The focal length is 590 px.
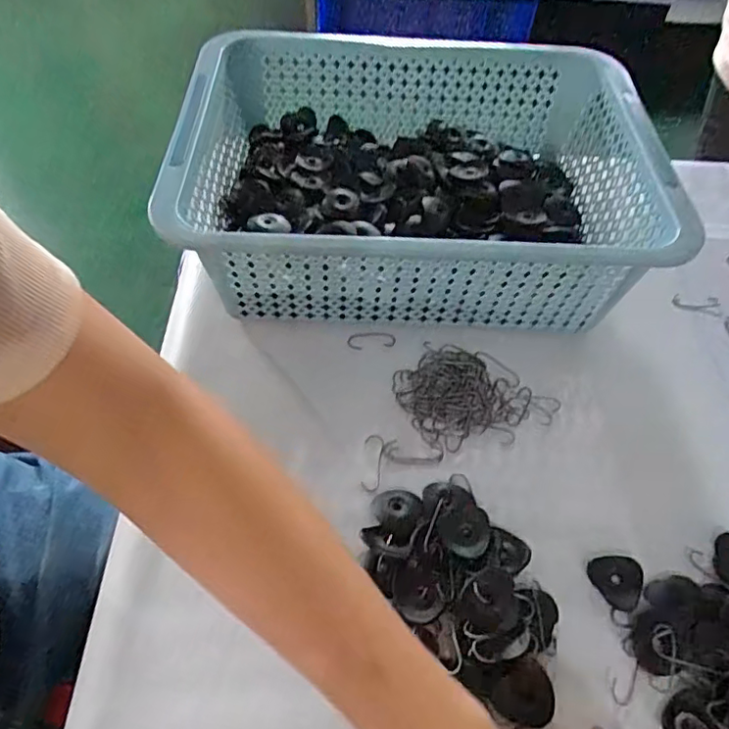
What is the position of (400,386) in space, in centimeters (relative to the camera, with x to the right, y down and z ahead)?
(2.8, 1.8, 46.7)

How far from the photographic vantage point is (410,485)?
1.375 feet

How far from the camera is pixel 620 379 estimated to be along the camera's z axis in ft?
1.58

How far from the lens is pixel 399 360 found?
0.48 meters

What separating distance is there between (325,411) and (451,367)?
108mm

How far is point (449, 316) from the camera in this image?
48.8 centimetres

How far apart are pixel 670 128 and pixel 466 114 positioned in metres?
0.61

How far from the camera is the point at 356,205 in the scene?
1.716 feet

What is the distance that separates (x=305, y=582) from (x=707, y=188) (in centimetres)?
63.0

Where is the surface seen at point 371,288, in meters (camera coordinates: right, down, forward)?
(0.006, -0.059, 0.453)

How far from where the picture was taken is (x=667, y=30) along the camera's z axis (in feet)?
6.72

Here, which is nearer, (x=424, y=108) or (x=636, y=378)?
(x=636, y=378)

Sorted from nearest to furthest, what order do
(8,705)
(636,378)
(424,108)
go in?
1. (8,705)
2. (636,378)
3. (424,108)

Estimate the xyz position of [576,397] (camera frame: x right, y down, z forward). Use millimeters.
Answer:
(170, 26, 470)

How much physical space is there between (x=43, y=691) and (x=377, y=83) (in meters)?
0.59

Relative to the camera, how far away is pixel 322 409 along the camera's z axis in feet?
1.50

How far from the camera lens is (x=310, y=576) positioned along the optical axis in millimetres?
267

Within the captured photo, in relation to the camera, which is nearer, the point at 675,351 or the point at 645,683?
the point at 645,683

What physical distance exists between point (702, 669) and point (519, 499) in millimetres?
143

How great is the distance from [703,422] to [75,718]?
1.570ft

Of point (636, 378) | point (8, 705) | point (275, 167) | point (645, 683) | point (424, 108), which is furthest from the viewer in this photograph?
point (424, 108)

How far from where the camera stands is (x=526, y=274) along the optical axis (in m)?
0.43
